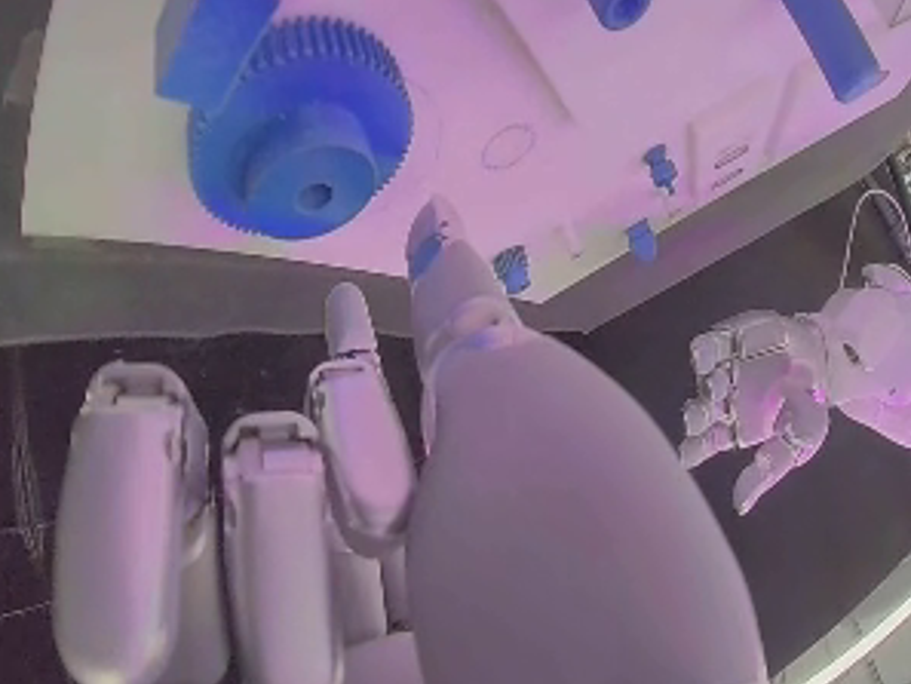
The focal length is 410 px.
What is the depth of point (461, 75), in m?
0.109
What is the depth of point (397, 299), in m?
0.253
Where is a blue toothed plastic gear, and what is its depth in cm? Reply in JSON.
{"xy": [317, 115], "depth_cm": 8.4}
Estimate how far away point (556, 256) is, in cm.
29.7
